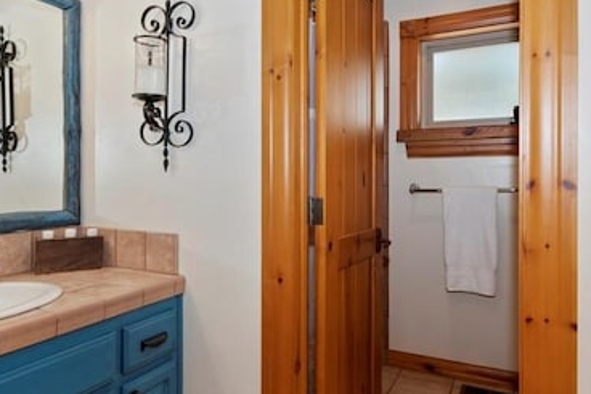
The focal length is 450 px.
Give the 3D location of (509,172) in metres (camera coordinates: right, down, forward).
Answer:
(1.23, -0.14, 2.65)

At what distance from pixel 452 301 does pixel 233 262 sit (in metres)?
1.79

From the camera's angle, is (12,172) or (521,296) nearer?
(521,296)

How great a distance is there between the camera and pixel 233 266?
1.54 metres

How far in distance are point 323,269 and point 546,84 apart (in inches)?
32.7

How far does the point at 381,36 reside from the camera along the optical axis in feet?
6.78

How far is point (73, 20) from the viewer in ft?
5.85

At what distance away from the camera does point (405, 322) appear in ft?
9.70

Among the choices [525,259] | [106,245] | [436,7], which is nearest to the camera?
[525,259]

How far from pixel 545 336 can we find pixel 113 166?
61.8 inches

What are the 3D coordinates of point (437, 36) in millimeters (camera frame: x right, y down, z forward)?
(866, -990, 2768)

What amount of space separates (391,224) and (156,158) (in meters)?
1.77

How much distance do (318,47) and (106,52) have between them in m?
0.90

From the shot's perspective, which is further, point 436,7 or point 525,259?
point 436,7

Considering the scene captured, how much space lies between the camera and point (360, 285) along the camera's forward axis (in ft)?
6.07

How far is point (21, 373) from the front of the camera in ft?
3.52

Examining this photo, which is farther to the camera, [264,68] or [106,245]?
[106,245]

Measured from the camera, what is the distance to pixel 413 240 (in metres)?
2.91

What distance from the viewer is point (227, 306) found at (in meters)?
1.56

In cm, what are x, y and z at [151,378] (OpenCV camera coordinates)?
(-48, 61, 149)

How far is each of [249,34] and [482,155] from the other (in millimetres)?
1770

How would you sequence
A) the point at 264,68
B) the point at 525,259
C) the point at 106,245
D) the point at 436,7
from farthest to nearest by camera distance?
the point at 436,7, the point at 106,245, the point at 264,68, the point at 525,259

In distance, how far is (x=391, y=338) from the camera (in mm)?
2996
